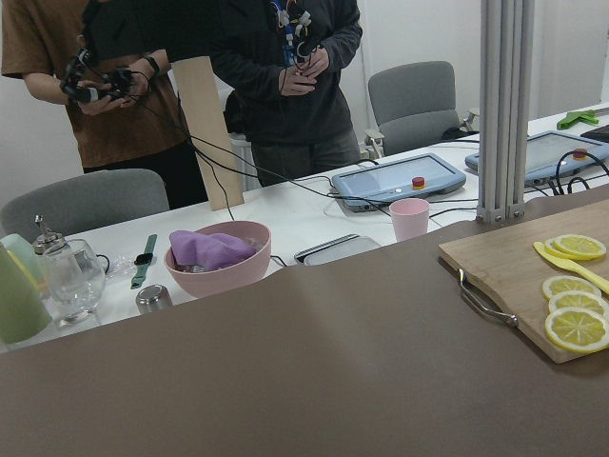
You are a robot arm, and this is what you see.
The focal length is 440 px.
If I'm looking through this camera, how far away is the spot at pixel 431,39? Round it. 257 cm
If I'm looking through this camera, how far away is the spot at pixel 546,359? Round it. 44 cm
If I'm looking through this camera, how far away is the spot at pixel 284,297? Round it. 61 cm
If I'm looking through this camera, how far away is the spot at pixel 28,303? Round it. 64 cm
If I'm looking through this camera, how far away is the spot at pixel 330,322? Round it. 55 cm
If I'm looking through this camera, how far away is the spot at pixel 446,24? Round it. 256 cm
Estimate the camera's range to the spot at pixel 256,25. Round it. 107 cm
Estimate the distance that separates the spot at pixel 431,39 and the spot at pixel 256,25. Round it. 184 cm
